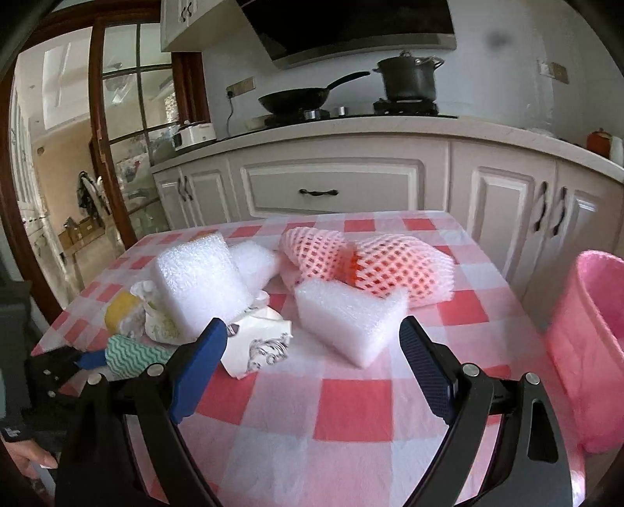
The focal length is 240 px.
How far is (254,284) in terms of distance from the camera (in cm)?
23.6

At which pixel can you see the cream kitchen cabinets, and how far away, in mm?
(330, 187), 675 mm

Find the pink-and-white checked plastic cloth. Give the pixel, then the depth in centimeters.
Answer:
(351, 405), 15.8 centimeters

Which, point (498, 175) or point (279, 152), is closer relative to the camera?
point (498, 175)

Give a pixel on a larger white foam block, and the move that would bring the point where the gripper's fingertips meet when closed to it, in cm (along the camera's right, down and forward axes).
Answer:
(198, 285), offset (-8.6, -1.6, 3.1)

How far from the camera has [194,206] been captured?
108.5 cm

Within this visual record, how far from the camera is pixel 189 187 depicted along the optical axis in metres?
1.03

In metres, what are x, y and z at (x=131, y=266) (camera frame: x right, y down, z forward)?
(-0.413, 0.021, 0.427)

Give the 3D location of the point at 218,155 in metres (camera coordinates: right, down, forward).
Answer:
(-0.375, -0.401, 0.824)

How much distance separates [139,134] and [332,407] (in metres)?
1.81

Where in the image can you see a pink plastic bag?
[588,343]

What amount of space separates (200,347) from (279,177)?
730 millimetres

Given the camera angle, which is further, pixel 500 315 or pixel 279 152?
pixel 279 152

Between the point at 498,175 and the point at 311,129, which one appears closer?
the point at 498,175

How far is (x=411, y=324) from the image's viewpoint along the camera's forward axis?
10.1 centimetres

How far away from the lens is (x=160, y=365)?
7.1cm

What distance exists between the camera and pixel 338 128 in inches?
21.47

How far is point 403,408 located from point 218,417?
14.8 centimetres

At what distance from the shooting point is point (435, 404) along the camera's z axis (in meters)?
0.07

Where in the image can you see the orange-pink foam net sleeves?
[389, 265]

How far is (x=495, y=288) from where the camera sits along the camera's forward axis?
0.779 feet

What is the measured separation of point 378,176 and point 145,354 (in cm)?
61.0
